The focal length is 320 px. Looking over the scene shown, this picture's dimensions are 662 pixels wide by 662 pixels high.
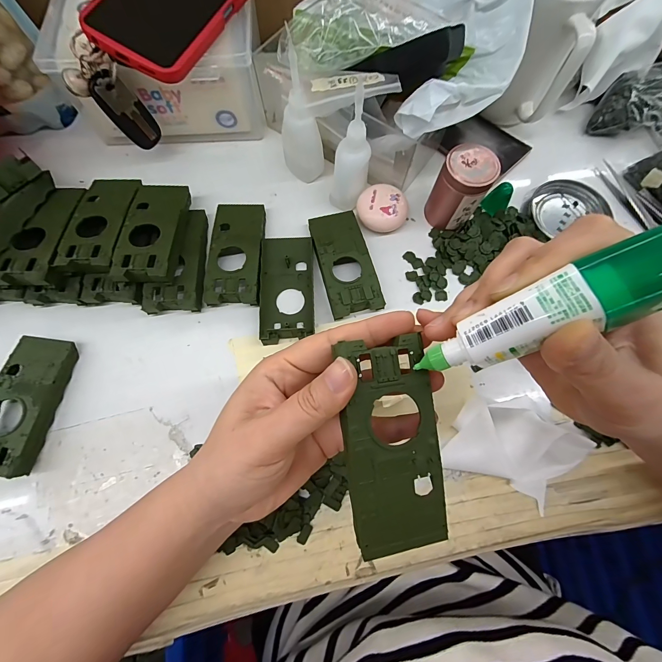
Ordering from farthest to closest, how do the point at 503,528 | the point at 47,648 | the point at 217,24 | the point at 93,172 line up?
the point at 93,172
the point at 217,24
the point at 503,528
the point at 47,648

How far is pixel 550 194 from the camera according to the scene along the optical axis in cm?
34.3

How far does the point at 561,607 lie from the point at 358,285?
0.988 feet

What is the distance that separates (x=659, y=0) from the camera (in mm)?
310

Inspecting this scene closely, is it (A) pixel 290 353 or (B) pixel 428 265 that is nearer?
(A) pixel 290 353

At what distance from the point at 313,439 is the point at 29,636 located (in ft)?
0.557

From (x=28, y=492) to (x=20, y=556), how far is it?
0.142ft

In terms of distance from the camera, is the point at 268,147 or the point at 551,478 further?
the point at 268,147

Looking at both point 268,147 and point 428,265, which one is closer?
point 428,265

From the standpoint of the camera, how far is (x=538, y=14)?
0.914ft

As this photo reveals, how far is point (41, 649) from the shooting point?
161mm

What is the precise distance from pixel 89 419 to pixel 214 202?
225 mm

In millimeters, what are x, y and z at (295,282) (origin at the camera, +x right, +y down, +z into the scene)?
(-33, -45, 301)

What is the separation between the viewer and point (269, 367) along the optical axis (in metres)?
0.176

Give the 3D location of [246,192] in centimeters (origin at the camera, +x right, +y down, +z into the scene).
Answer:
(-8.8, -14.4, 33.4)

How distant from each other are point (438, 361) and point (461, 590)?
0.257 meters

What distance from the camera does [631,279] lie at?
112mm

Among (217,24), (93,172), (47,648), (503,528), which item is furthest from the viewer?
(93,172)

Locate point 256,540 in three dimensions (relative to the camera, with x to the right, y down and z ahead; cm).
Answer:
(-5.4, 15.2, 23.4)

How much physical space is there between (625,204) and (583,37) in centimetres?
16.1

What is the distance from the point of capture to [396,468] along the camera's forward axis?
0.157 meters

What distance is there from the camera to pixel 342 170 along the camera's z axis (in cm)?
28.8

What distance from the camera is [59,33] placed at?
280mm
